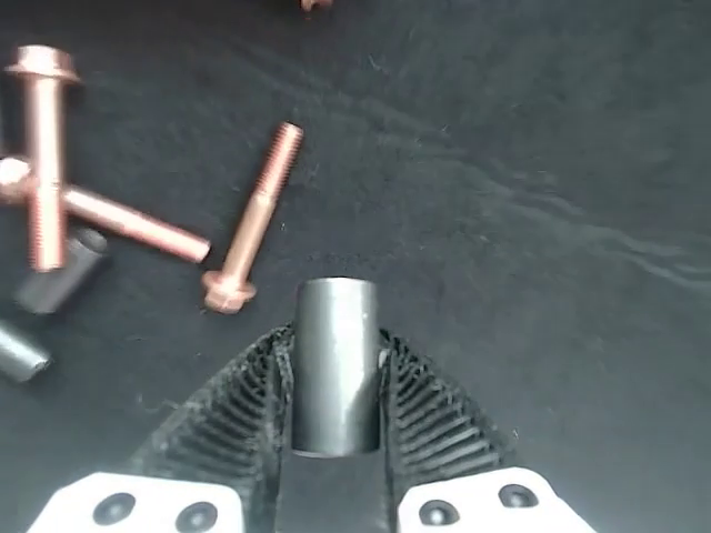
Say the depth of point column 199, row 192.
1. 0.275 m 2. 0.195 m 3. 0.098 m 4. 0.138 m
2. 0.195 m
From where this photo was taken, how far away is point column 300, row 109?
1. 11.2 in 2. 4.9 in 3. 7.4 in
3. 7.4 in
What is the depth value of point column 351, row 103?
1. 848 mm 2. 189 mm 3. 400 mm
2. 189 mm
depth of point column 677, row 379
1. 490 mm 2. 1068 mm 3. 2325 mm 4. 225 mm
4. 225 mm
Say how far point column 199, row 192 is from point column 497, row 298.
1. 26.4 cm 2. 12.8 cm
2. 12.8 cm
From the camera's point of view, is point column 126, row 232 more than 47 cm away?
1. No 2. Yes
1. No
